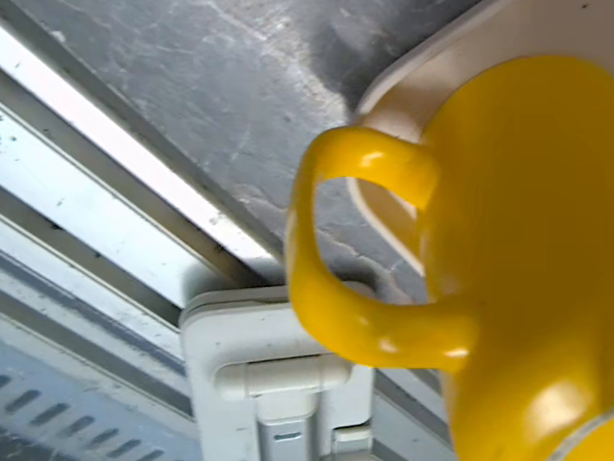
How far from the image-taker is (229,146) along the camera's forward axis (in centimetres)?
18.8

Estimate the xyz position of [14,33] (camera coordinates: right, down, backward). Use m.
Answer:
(-0.068, -0.047, -0.171)

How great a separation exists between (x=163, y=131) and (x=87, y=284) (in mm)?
63

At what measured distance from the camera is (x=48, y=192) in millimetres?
200

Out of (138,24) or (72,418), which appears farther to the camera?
(72,418)

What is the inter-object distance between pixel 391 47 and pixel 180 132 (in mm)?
65

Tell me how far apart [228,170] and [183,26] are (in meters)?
0.043

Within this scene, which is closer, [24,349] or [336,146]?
[336,146]

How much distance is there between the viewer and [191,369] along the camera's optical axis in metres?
0.221

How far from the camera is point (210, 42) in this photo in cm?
16.8

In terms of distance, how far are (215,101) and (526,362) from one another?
0.114 meters

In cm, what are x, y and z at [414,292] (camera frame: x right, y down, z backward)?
(4.2, 2.2, -22.2)

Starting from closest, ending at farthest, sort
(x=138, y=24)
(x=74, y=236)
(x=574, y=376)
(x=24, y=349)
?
(x=574, y=376), (x=138, y=24), (x=74, y=236), (x=24, y=349)

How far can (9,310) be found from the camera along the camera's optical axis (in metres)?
0.226

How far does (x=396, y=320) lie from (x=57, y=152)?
0.118m

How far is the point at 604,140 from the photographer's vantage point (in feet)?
0.408

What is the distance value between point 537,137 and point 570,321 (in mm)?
49

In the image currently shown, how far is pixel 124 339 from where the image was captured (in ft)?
0.769

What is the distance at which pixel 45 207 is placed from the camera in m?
0.203

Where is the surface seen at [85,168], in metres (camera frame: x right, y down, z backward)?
(-0.059, -0.018, -0.196)

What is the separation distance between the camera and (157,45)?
0.170 m

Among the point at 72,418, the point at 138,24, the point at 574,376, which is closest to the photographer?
the point at 574,376

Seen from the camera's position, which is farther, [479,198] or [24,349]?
[24,349]
